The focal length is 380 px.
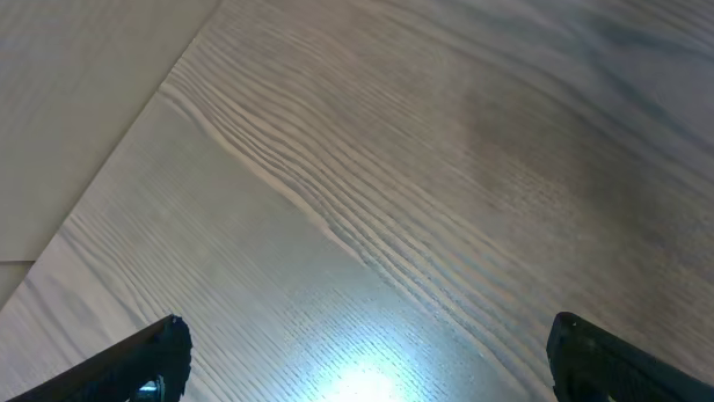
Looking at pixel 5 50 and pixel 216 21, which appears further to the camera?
pixel 216 21

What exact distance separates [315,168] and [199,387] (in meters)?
0.229

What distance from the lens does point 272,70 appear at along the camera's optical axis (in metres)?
0.379

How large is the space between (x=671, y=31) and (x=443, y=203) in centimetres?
21.7

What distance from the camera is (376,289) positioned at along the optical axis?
31.6 cm

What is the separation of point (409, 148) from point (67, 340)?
1.333 ft

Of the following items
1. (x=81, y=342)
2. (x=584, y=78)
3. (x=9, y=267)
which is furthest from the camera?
(x=9, y=267)

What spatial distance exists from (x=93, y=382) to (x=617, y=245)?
31.6 cm

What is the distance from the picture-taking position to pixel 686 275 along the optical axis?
25.8 cm

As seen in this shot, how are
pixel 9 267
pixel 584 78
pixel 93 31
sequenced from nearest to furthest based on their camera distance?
pixel 584 78 < pixel 93 31 < pixel 9 267

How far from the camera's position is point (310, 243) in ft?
1.110

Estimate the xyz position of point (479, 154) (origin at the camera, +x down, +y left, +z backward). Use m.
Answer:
(-0.038, -0.101, -0.310)

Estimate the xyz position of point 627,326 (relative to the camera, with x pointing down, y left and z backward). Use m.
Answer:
(0.089, -0.193, -0.264)

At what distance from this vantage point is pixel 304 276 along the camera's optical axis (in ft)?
1.100

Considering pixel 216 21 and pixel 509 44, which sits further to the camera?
pixel 216 21

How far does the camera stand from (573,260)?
0.279m

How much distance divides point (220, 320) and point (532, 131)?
320 mm

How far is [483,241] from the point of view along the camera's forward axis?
0.299 m

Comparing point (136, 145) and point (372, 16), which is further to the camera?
point (136, 145)

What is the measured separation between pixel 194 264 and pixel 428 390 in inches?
9.60

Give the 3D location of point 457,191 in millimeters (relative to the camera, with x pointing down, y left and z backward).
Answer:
(-8, -83, -310)

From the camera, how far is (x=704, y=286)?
10.03 inches

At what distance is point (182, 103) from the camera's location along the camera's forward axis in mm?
403
